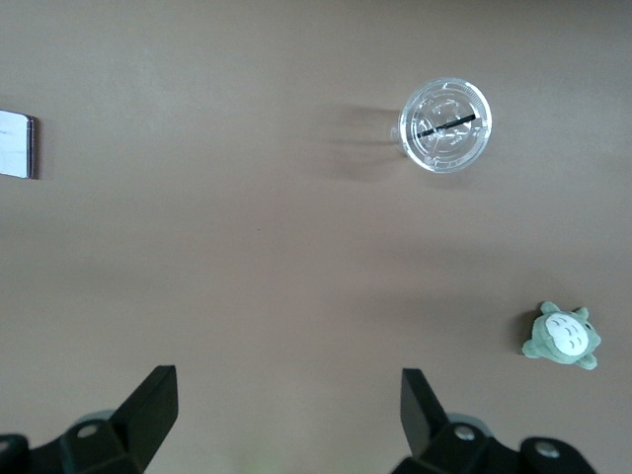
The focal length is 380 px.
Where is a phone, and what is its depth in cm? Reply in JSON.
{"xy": [17, 144], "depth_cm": 52.0}
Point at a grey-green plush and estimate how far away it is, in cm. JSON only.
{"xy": [561, 337], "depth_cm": 54.3}
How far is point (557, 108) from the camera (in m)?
0.54
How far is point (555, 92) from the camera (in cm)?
53.4
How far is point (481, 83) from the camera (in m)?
0.53
